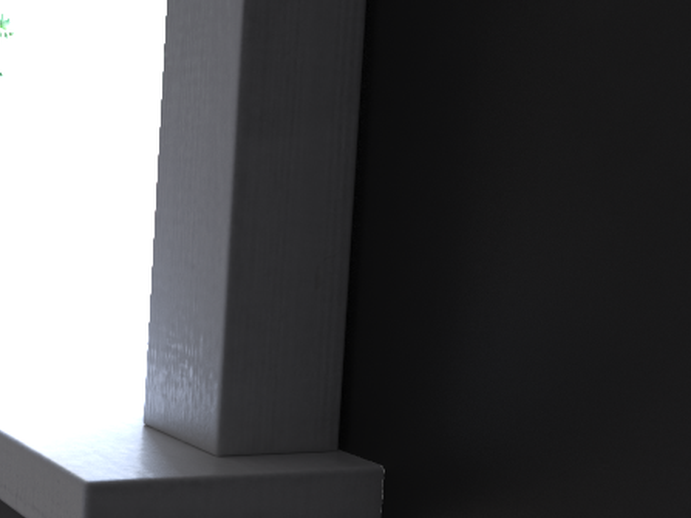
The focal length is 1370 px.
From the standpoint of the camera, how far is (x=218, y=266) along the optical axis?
1.29m

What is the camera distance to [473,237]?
1181 mm

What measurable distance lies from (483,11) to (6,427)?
24.4 inches

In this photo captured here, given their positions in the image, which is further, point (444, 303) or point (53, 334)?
point (53, 334)

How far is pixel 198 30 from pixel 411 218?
0.29 metres

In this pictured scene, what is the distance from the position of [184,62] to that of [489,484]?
1.72 feet

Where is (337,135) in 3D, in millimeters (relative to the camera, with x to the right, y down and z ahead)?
(-8, -119, 1323)

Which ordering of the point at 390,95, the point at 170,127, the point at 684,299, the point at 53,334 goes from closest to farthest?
the point at 684,299 → the point at 390,95 → the point at 170,127 → the point at 53,334

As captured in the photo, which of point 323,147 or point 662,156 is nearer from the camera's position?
point 662,156

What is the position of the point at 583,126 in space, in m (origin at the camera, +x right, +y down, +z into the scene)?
(0.18, -0.10, 1.07)

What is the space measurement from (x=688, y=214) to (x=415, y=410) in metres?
0.37

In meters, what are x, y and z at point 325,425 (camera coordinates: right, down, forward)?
(-0.02, 0.16, 1.34)

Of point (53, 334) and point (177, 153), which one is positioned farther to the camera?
point (53, 334)

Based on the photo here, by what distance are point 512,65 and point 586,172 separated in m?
0.13

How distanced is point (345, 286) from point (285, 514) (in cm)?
24

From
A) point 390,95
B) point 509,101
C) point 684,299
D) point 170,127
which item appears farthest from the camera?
point 170,127

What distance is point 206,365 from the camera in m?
1.30

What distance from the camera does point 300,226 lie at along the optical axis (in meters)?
1.31

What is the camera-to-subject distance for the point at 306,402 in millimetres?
1326

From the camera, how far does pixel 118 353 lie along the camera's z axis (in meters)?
2.02

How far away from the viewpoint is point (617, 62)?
1035 mm

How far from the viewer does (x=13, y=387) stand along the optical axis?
1624 mm

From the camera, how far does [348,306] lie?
135 centimetres
